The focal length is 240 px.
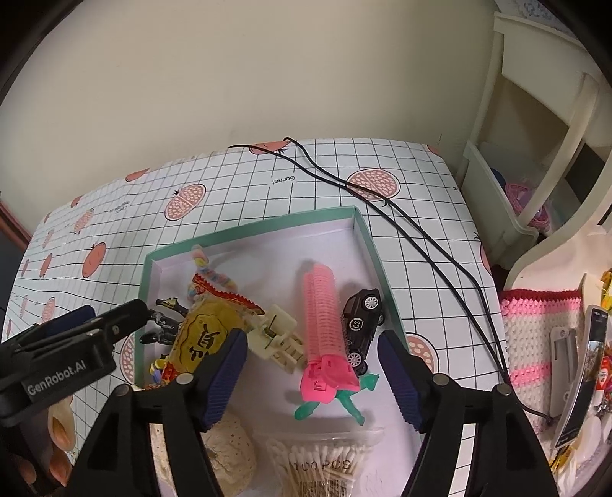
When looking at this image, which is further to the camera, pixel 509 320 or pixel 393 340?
pixel 509 320

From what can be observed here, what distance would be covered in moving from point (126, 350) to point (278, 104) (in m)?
0.415

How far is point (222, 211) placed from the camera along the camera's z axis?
0.895 ft

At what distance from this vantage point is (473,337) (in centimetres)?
17.5

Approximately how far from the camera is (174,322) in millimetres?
177

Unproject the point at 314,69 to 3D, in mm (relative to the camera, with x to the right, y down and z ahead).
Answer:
(8, -306, 263)

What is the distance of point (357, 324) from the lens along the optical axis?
6.39 inches

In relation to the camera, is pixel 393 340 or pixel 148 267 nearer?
pixel 393 340

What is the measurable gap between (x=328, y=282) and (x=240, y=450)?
5.81 inches

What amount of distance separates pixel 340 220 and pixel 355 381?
153mm

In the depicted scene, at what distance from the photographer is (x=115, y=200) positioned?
333mm

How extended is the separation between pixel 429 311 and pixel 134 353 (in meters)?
0.273

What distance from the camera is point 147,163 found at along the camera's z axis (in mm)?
397

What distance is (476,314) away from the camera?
18.5 centimetres

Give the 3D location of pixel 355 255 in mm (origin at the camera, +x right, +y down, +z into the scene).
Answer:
(44, -14, 223)

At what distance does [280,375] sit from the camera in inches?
6.94

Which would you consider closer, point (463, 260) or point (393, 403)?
point (393, 403)

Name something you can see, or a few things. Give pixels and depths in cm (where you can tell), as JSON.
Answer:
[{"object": "pink hair roller", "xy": [321, 313], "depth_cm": 15.9}, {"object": "pink clip", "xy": [328, 382], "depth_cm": 12.7}, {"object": "yellow snack packet", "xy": [202, 340], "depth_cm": 13.5}, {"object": "pink-striped crochet cloth", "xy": [536, 337]}, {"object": "black toy car", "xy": [362, 325], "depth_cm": 16.1}, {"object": "shallow green-rimmed box", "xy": [267, 226], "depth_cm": 22.3}]
